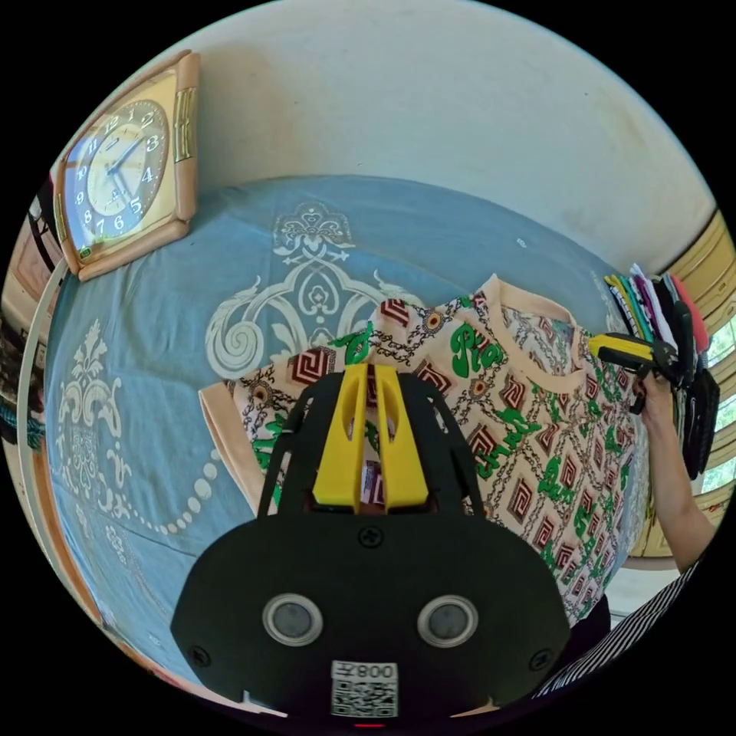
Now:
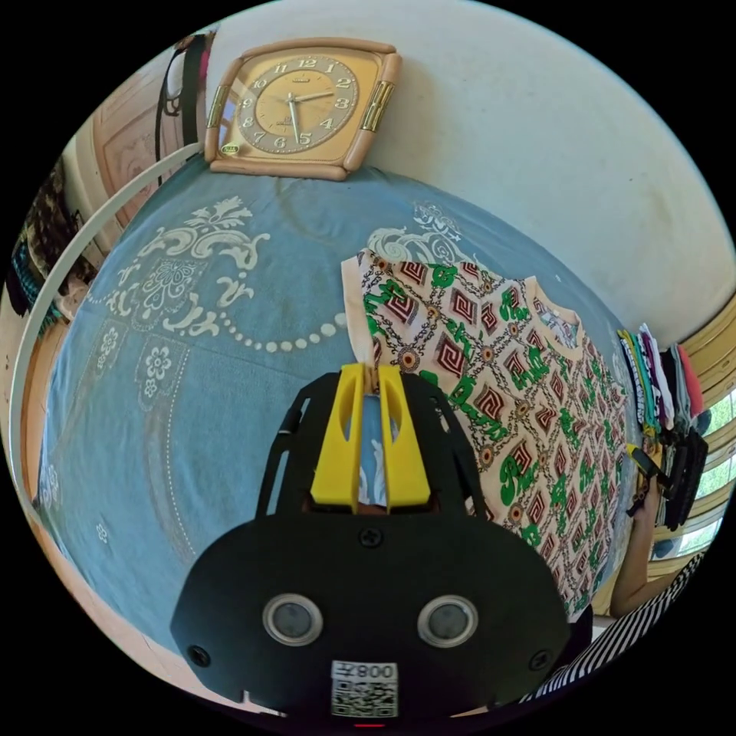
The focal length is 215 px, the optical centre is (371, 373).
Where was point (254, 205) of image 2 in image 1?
[107, 332]
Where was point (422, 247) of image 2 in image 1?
[281, 307]
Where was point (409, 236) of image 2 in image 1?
[263, 295]
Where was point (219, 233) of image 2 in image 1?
[92, 386]
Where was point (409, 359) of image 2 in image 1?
hidden
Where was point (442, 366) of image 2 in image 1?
hidden
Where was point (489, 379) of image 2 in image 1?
hidden
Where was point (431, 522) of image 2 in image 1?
on the gripper
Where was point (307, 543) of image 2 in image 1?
on the gripper
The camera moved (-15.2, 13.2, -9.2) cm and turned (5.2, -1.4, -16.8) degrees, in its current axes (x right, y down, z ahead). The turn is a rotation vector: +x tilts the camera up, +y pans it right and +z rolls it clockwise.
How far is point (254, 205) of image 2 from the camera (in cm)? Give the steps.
Same point in image 1: (107, 332)
Lens distortion: too large to triangulate
Depth by eye ~ 27.3 cm
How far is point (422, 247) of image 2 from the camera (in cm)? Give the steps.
Same point in image 1: (281, 307)
Lens distortion: too large to triangulate
Depth by eye ~ 31.4 cm
